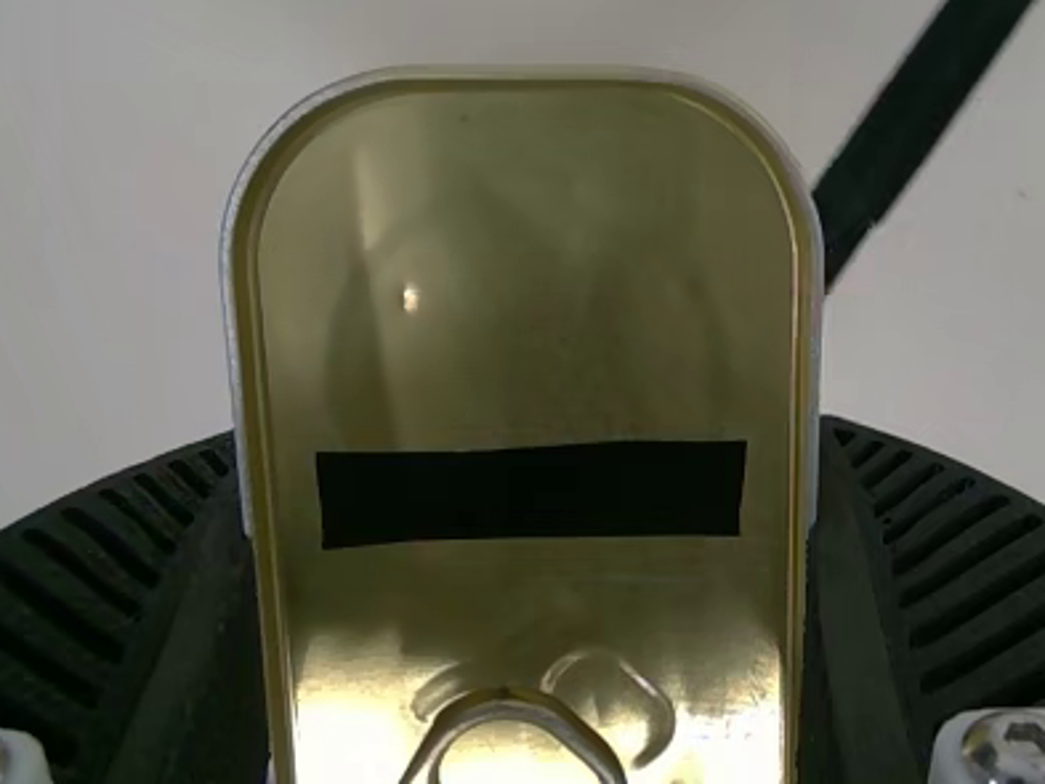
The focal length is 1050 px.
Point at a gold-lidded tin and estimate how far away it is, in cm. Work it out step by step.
Location: (522, 298)
Endpoints: (253, 542), (804, 542)
Apparent size = 804 - 253 = 551 px
Actual size: about 5.2 cm
Depth = focal length * actual size / apparent size = 1050 * 5.2 / 551 = 9.9 cm
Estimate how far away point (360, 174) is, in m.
0.095
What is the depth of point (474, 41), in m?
0.249
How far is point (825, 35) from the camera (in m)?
0.258
